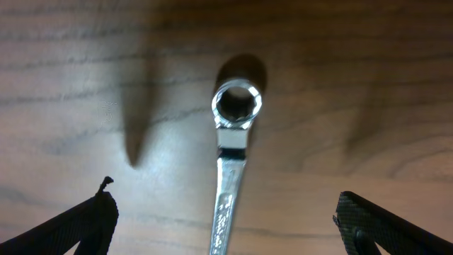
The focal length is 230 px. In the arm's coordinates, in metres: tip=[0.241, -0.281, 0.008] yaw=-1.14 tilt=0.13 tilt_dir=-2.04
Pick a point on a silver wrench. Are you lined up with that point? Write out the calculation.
Silver wrench: pixel (236, 100)
Spot straight below the gripper: (222, 194)
Gap right in the picture ≈ 0.006 m
Gap up in the picture ≈ 0.041 m
Picture right, in the arm's axes = (cos(yaw), sin(yaw)) = (cos(-1.14), sin(-1.14)) = (0.418, -0.909)
Picture up, in the arm's axes = (-sin(yaw), cos(yaw)) = (0.909, 0.418)
Move = gap right * picture right + gap up * picture up = 0.006 * (0.418, -0.909) + 0.041 * (0.909, 0.418) = (0.040, 0.012) m
New position = tip + move = (0.241, -0.281) + (0.040, 0.012) = (0.281, -0.269) m
Distance to move = sqrt(0.040^2 + 0.012^2) = 0.042 m
Lined up (within 0.02 m)? 0.042 >= 0.02, so no
